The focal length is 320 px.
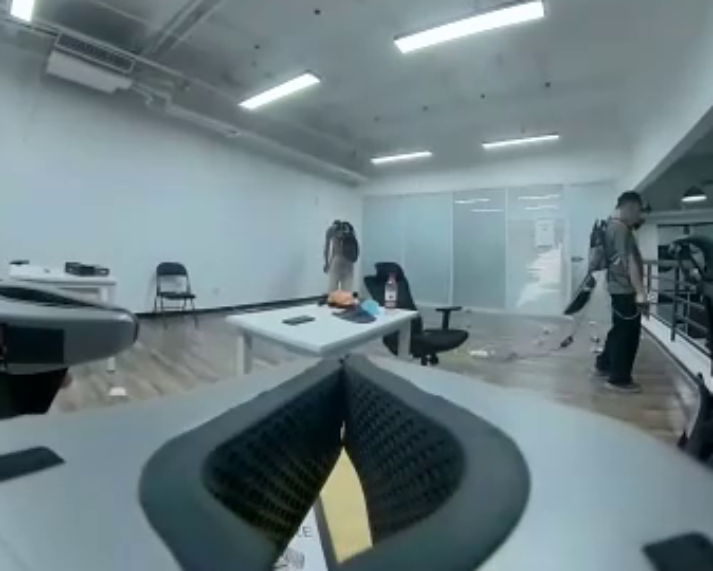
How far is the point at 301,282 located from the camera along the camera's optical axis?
6.193 m

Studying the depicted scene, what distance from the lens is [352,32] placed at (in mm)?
2944

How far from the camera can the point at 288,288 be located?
19.536ft

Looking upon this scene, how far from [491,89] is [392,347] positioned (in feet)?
14.052

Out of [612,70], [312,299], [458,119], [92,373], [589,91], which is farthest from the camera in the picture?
[312,299]

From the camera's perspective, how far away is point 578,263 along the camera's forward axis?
4.896 meters

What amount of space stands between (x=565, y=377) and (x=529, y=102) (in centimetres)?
448.0

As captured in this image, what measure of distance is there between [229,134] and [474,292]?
16.735ft

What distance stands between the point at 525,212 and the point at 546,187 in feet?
1.970

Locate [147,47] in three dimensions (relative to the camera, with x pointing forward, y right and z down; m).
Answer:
(2.556, -2.480, -2.611)

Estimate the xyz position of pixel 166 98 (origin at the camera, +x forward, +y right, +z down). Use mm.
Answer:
(3057, -2378, -2182)

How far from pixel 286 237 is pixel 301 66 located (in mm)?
3031

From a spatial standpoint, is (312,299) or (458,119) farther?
(312,299)

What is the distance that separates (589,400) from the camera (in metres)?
2.226

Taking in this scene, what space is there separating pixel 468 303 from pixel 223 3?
6.006 metres

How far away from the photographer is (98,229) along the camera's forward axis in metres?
3.248

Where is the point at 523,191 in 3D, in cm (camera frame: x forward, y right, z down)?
(529.5, 310.5, -160.2)

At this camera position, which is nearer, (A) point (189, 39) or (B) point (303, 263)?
(A) point (189, 39)

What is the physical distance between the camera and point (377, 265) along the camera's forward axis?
292.8 cm

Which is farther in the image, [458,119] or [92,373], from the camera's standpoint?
[458,119]

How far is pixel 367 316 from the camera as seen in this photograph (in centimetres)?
176.1

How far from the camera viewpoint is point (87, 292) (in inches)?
82.26

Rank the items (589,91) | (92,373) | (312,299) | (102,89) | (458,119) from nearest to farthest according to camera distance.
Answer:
(92,373) < (102,89) < (589,91) < (458,119) < (312,299)
